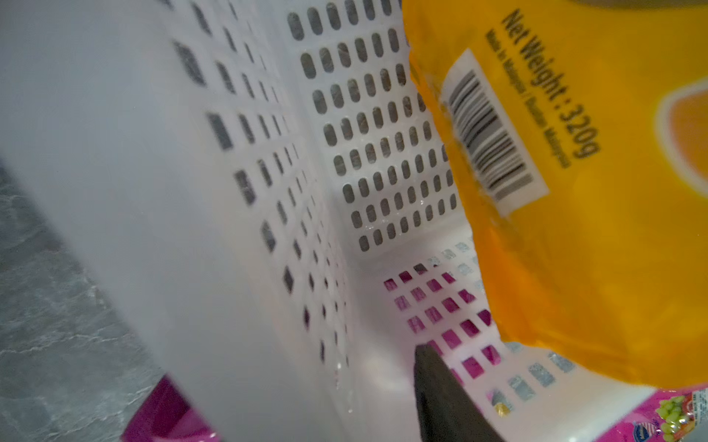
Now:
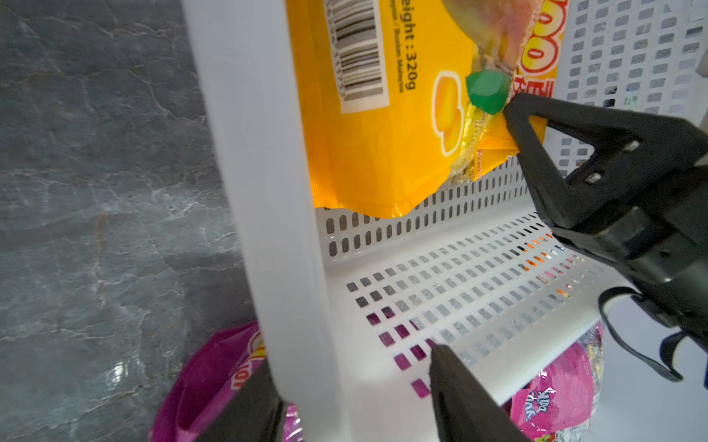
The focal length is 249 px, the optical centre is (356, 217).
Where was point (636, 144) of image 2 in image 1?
out of view
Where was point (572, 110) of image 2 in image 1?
moved
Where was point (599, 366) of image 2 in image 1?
out of view
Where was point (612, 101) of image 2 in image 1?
out of view
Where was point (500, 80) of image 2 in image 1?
moved
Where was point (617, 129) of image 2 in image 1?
moved
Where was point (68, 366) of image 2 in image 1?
[95, 367]
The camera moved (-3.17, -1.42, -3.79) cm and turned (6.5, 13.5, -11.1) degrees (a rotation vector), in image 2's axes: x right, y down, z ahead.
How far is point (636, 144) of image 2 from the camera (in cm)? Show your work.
Same point in image 1: out of view, so can't triangulate
Estimated depth ≈ 11.6 cm
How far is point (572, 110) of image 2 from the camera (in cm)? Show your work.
Same point in image 1: it moved, so can't triangulate
Estimated depth ≈ 12.6 cm
